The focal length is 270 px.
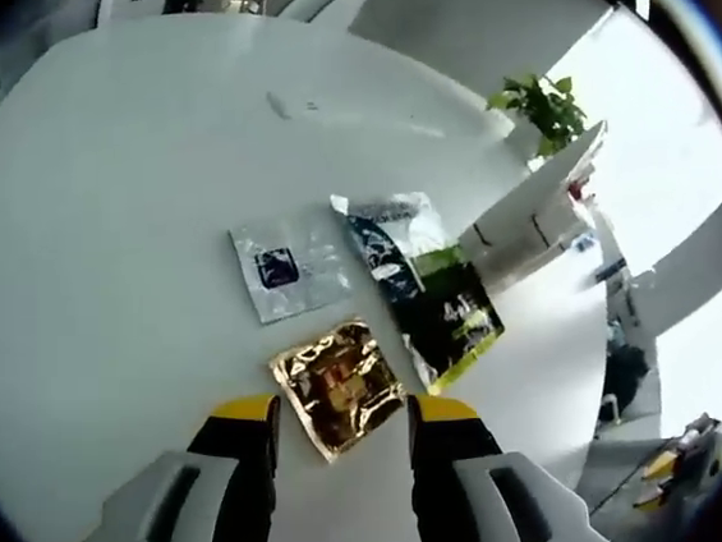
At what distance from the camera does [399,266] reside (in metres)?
0.191

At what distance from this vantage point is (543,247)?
178mm

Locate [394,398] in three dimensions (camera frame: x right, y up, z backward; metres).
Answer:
(0.020, -0.073, -0.144)

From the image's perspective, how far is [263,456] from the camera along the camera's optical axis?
65 mm

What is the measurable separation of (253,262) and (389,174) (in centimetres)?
16.6

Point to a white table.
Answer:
(101,288)

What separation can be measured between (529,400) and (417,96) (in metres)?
0.562

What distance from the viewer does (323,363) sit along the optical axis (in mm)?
134

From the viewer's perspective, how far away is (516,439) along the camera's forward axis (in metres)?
0.176

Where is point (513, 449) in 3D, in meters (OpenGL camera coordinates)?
(0.133, -0.152, -0.169)

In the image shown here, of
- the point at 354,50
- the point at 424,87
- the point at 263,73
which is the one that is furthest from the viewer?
the point at 424,87

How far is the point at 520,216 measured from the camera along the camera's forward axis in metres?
0.182

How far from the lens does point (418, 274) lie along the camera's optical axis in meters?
0.197

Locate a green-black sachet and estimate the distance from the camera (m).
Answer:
(454, 320), 0.193 m

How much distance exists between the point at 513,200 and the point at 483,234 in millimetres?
41

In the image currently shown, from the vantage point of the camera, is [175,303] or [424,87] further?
[424,87]

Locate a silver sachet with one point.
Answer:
(281, 265)

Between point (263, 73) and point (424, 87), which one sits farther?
point (424, 87)

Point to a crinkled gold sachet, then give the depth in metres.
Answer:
(341,384), 0.134 metres

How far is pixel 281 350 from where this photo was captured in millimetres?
132

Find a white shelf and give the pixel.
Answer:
(529,217)

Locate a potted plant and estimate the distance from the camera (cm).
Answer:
(536, 102), 62.9 cm

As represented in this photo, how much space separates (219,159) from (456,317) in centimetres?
21.5
